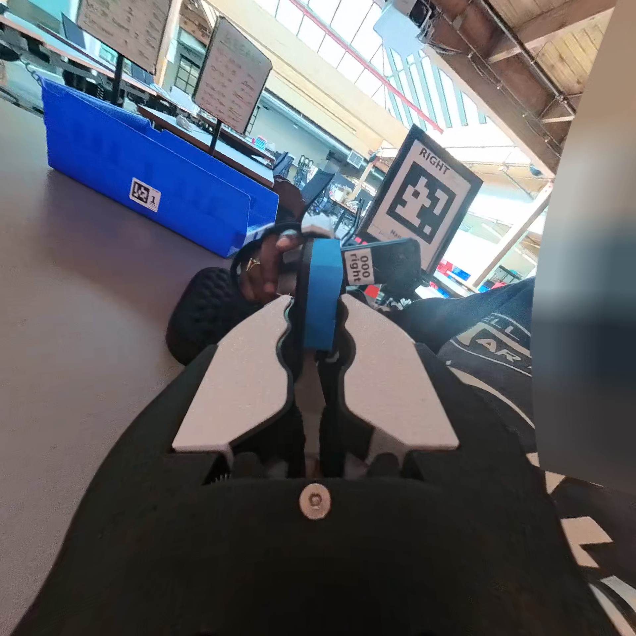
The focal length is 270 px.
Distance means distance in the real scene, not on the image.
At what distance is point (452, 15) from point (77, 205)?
484.8 cm

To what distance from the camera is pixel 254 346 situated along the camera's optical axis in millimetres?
93

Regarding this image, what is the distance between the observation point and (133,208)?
0.387 meters

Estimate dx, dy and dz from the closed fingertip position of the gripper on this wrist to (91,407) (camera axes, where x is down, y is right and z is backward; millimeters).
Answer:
(60, -126, -6)

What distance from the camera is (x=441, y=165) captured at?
68.2 cm

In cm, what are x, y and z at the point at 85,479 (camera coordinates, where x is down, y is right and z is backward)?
(7.5, -10.8, -12.3)

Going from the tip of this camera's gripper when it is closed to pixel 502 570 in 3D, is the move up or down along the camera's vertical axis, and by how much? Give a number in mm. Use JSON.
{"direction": "down", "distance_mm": 49}

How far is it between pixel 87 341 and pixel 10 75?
18.577 ft

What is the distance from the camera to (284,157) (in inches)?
125.83

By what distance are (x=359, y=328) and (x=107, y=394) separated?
159 millimetres

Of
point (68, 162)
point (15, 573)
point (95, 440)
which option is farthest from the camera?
point (68, 162)

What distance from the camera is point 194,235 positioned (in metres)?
0.398

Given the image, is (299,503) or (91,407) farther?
(91,407)

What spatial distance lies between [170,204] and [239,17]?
6.866 m

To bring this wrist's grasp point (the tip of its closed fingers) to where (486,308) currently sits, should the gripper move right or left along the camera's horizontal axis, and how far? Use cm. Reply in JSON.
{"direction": "right", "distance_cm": 23.8}

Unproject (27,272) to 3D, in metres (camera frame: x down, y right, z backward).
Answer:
(-0.035, -0.223, -0.205)

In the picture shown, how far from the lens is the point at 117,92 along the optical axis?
1130 millimetres

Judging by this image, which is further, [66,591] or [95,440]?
[95,440]

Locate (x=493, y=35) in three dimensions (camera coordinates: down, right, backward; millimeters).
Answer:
(-3480, 2155, -3285)

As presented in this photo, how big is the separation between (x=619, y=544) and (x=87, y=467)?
321 millimetres

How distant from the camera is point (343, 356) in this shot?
4.25 inches

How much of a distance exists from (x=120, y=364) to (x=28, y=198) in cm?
26.1

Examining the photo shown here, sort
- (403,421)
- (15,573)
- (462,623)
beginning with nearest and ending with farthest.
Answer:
1. (462,623)
2. (403,421)
3. (15,573)

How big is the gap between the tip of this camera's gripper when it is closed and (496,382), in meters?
0.244

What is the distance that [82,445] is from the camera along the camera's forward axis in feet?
0.439

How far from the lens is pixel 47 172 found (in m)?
0.357

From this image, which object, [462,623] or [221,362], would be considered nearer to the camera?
[462,623]
